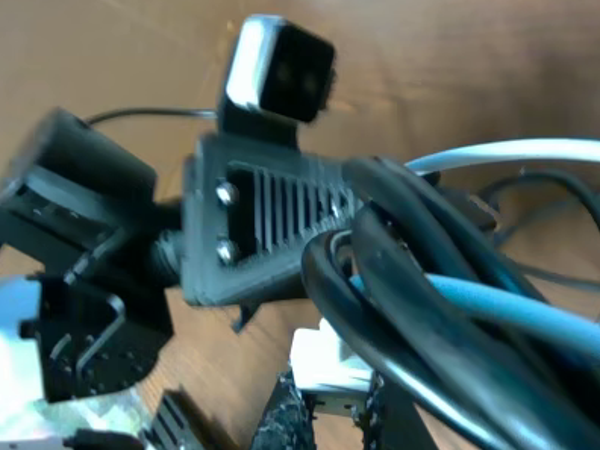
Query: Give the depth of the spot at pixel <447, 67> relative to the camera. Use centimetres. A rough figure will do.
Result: 43
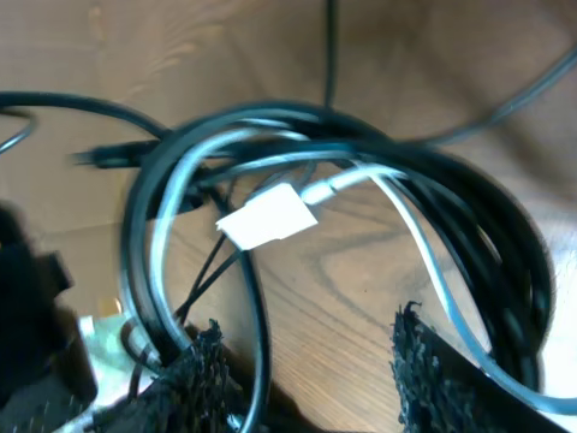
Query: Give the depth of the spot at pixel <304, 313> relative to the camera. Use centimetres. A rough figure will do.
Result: 34
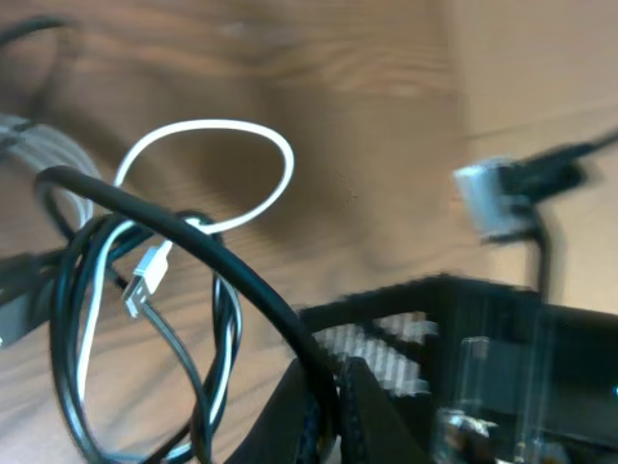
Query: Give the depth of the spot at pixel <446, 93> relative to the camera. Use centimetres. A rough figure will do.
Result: 64
